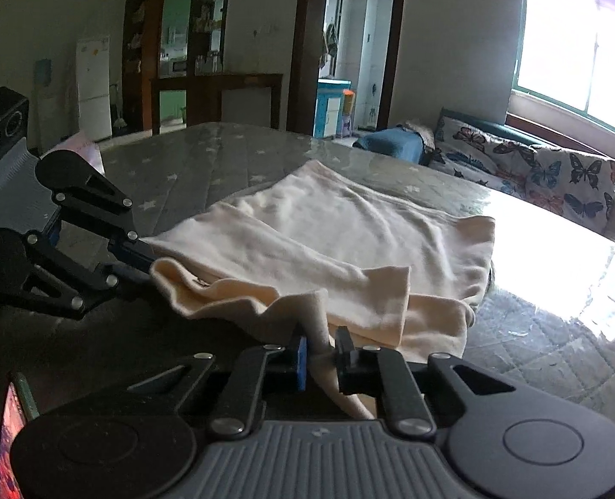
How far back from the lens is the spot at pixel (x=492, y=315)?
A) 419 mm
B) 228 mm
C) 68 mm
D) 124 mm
B)

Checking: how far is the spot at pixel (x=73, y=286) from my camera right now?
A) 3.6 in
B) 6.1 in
B)

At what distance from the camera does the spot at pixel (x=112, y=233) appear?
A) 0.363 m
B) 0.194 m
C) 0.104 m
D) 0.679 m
B)

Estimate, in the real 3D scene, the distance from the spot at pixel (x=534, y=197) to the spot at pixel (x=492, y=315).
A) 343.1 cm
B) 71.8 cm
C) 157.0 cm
C)

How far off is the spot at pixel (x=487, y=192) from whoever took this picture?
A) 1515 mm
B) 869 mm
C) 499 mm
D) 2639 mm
C)

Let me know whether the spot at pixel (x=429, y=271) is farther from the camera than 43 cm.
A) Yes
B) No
B)

